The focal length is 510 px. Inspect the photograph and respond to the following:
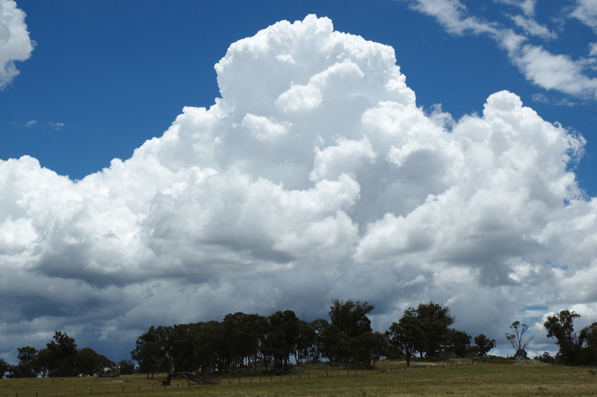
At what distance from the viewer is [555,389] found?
6350cm

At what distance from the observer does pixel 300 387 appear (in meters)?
77.9

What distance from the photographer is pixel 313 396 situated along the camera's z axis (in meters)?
60.8

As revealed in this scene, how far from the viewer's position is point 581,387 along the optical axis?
2577 inches

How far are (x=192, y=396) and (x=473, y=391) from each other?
118 ft

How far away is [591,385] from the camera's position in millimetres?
68209

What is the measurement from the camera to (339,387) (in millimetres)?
74426

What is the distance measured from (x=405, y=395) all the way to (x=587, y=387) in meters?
26.4

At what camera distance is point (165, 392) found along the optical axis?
77.7 metres

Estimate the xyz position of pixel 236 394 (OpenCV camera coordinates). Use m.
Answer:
(-8.16, 25.79, 67.39)

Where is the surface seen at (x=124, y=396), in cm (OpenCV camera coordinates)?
(-2387, 2728, 7083)

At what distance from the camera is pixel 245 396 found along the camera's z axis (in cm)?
6478

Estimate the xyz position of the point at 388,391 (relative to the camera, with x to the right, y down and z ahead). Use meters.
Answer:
(11.39, 24.56, 64.69)

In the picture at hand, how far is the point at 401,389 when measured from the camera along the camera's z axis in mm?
66590
